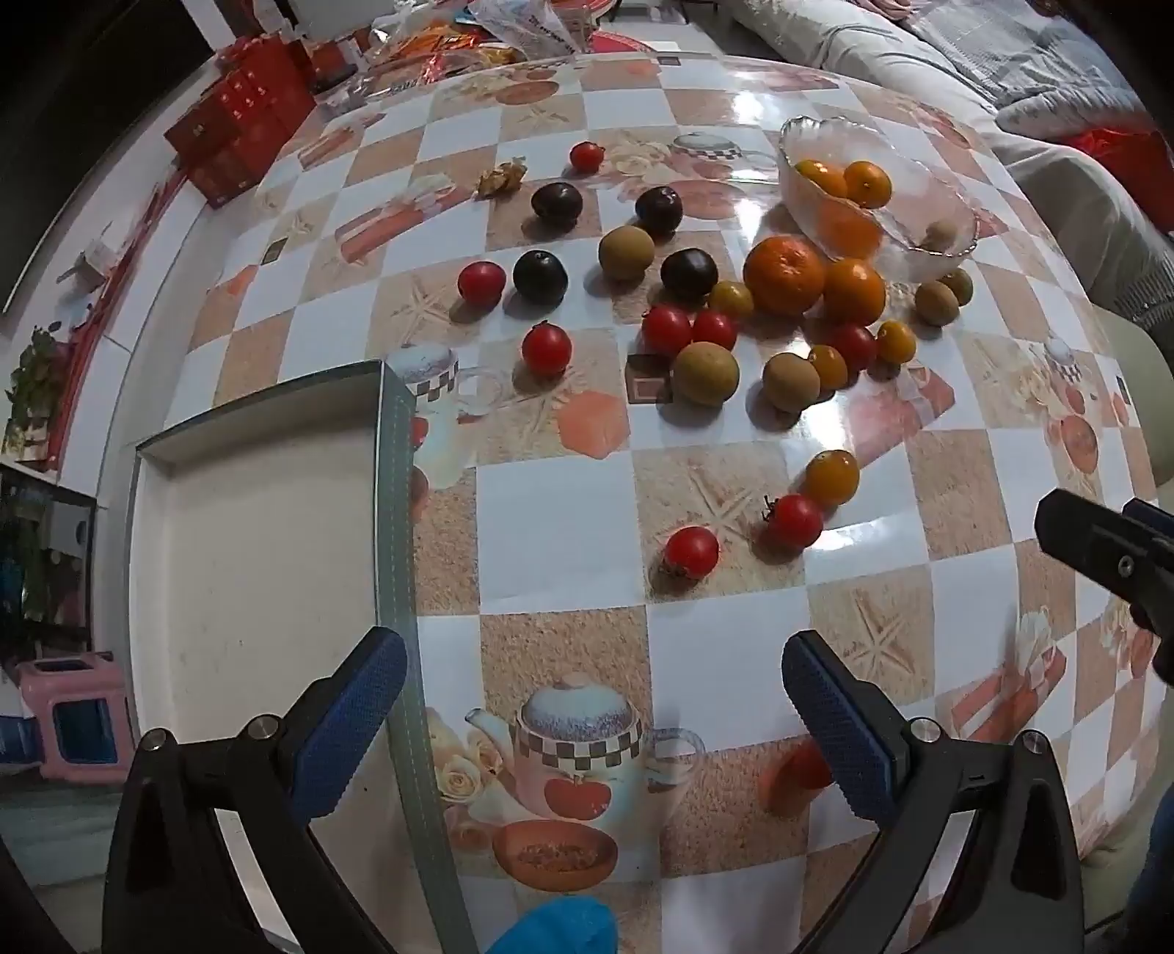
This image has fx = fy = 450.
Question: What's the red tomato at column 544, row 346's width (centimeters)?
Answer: I'd say 2.2 centimeters.

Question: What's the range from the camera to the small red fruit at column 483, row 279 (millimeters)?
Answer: Somewhere near 194 millimeters.

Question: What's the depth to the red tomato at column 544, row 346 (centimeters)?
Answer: Its depth is about 18.2 centimeters.

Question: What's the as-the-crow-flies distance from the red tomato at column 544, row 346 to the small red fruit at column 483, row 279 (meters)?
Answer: Roughly 0.053 meters in a straight line.

